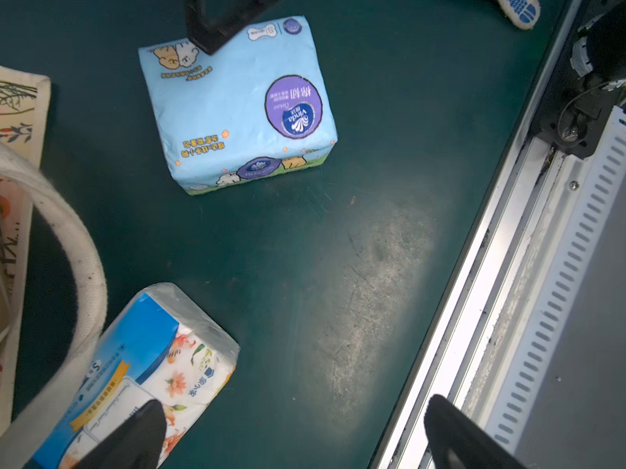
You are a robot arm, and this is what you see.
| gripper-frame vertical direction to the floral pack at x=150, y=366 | down |
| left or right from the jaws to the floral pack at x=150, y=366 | left |
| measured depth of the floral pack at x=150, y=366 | 6.9 inches |
